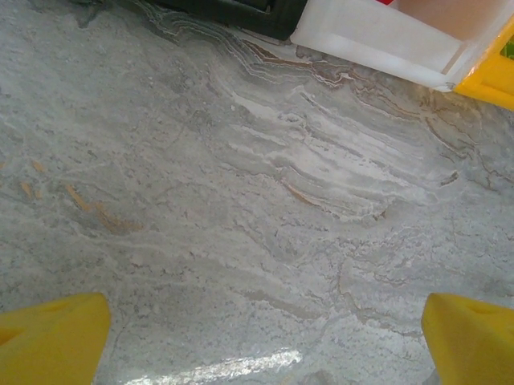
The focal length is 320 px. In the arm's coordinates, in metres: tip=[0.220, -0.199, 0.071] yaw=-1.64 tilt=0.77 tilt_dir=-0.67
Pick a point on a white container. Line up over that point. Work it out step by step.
White container: at (429, 43)
Spot straight below the gripper: (204, 288)
Gap right in the image ≈ 0.110 m
Gap up in the image ≈ 0.130 m
Image right, in the arm's axes = (cos(yaw), sin(yaw)) = (cos(-1.64), sin(-1.64)) = (-0.069, -0.998)
Image up, in the arm's axes = (-sin(yaw), cos(yaw)) = (0.998, -0.069)
Move = gap right × image right + gap up × image up = 0.110 × (-0.069, -0.998) + 0.130 × (0.998, -0.069) = (0.122, -0.119) m
New position = tip + move = (0.220, -0.199) + (0.122, -0.119) = (0.342, -0.318) m
Distance to move = √(0.122² + (-0.119)²) = 0.170 m
Lined up before moving (within 0.02 m)? 0.170 ≥ 0.02, so no
